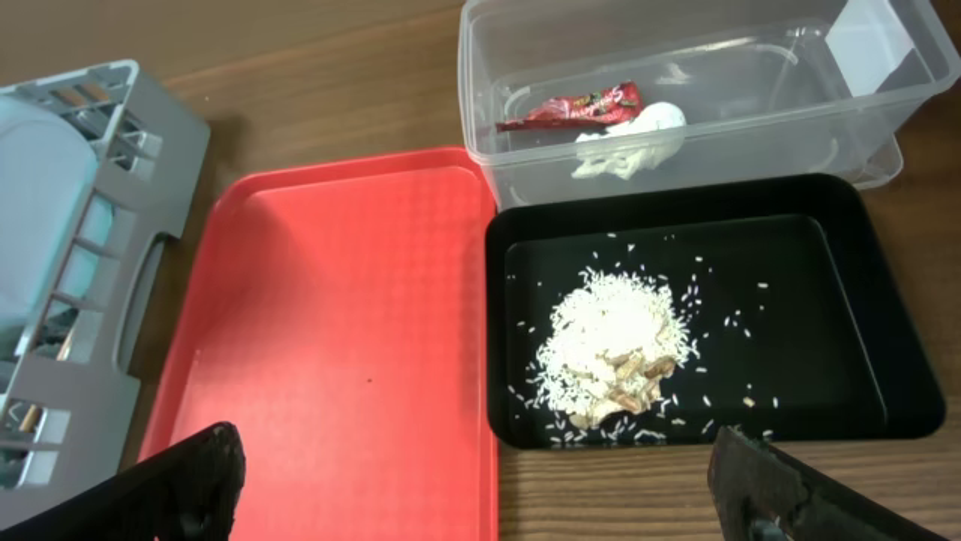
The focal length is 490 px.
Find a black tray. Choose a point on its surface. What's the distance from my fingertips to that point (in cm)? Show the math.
Where the fingertips would meet: at (474, 448), depth ≈ 9.5 cm
Black tray: at (829, 358), depth ≈ 33.4 cm
Forward = object depth - fingertip depth = 33.4 - 9.5 = 23.9 cm
Right of the fingertips ≈ 24.5 cm
Down from the fingertips ≈ 2.7 cm
Distance = sqrt(forward^2 + right^2 + down^2) = sqrt(23.9^2 + 24.5^2 + 2.7^2) = 34.3 cm
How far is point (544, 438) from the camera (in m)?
0.35
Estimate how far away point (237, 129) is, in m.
0.57
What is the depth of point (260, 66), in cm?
61.5
